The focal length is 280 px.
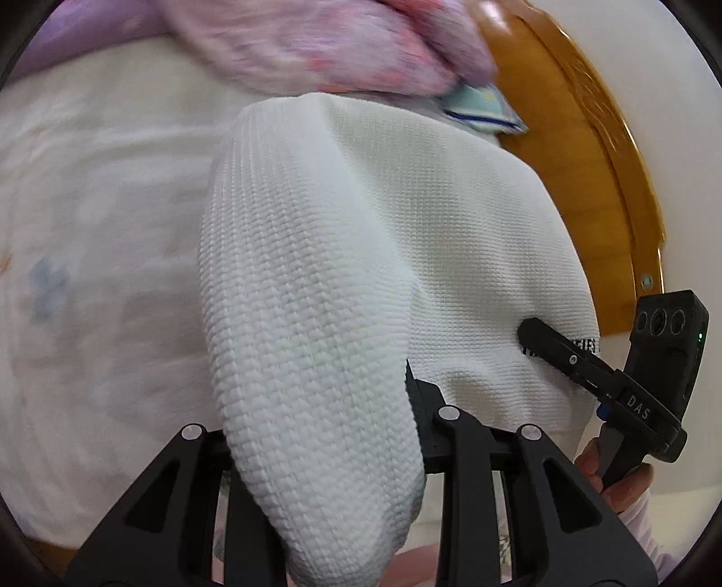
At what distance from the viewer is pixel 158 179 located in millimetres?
280

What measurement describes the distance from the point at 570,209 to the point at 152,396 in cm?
116.8

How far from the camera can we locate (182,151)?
1.000ft

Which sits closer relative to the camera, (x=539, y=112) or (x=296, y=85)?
(x=296, y=85)

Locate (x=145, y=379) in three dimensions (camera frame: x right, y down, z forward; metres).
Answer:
(-0.262, 0.107, 0.245)

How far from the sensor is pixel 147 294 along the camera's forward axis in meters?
0.262

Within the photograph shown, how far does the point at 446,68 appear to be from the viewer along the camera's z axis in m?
0.519

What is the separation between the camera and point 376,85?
46.4 centimetres

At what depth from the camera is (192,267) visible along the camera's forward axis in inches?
11.73

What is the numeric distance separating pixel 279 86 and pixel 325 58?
104 mm

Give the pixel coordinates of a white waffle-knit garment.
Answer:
[405, 235]

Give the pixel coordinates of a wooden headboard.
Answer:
(582, 148)

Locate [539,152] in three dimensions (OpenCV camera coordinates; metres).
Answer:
(0.649, -0.510, 0.773)

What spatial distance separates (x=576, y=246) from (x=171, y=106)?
1.154 m

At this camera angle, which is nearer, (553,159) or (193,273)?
(193,273)

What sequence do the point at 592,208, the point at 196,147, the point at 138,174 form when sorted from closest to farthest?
the point at 138,174 → the point at 196,147 → the point at 592,208

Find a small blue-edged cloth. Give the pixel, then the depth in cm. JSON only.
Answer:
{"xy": [478, 108], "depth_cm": 71.3}

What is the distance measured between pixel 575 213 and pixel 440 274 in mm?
925

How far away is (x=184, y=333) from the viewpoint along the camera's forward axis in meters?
0.287

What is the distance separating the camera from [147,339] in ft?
0.843
